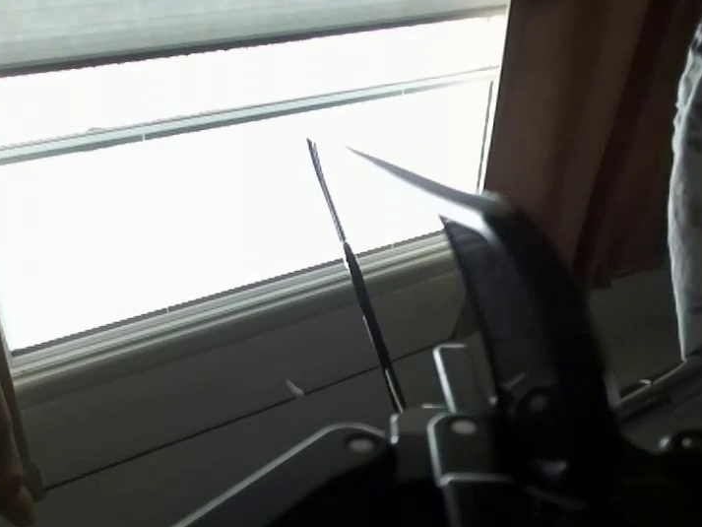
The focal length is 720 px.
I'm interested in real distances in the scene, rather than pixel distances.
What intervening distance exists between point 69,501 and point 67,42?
0.874 metres

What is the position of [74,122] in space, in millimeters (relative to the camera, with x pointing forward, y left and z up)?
(1085, 412, 209)

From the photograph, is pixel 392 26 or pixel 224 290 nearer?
pixel 392 26

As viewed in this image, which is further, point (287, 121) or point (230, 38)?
point (287, 121)

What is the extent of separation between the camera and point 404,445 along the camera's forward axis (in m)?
0.125

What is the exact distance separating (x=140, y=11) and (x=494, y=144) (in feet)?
2.314

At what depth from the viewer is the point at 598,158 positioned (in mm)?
1473

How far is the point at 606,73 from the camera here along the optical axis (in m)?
1.356

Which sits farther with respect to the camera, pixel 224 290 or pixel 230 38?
pixel 224 290

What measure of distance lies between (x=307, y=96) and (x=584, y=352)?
1.201 meters

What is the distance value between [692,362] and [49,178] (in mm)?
987

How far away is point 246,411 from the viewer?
1.516 meters

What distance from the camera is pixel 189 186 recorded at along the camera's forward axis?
1258mm

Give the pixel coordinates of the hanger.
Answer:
(536, 308)

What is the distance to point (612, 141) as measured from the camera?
1522 mm

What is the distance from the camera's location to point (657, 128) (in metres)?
1.530

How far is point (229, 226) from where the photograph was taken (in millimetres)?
1351

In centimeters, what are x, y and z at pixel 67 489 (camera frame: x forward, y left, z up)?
(136.7, 54.7, -43.5)
